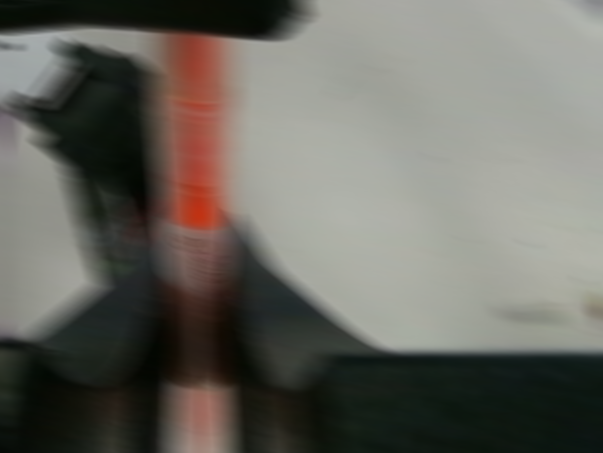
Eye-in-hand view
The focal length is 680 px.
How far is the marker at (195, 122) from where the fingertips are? ~2.8 in
